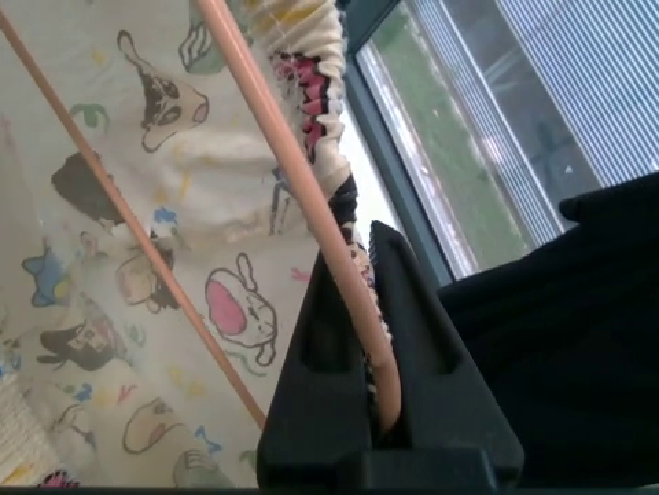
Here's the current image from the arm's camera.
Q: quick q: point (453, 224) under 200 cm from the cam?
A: yes
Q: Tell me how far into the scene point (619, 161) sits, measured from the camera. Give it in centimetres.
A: 115.3 cm from the camera.
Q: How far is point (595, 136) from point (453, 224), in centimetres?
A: 48.9 cm or so.
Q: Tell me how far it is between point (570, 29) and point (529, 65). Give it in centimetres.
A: Somewhere around 12.9 cm.
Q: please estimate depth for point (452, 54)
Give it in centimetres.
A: About 145.0 cm from the camera.
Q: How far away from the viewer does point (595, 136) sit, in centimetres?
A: Its depth is about 118.6 cm.
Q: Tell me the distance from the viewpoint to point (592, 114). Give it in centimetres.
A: Approximately 118.5 cm.
